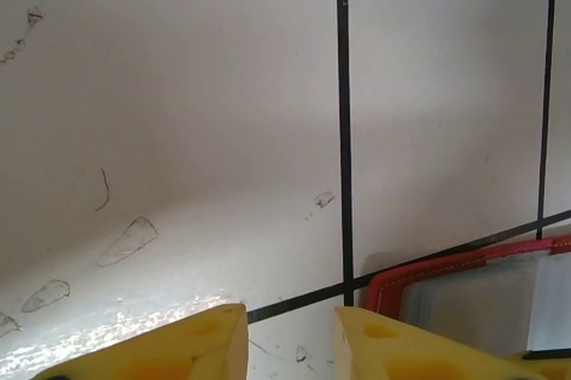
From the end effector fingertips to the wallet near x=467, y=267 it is 102 millimeters.
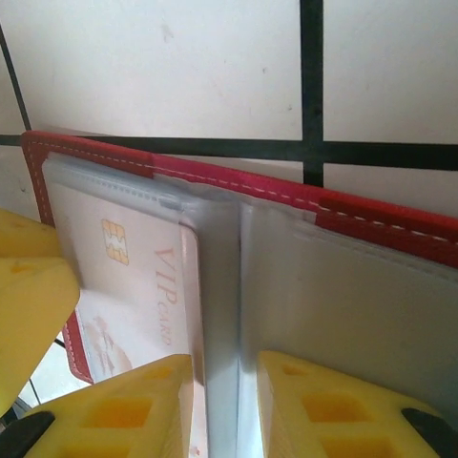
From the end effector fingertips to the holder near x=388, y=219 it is 55 millimeters.
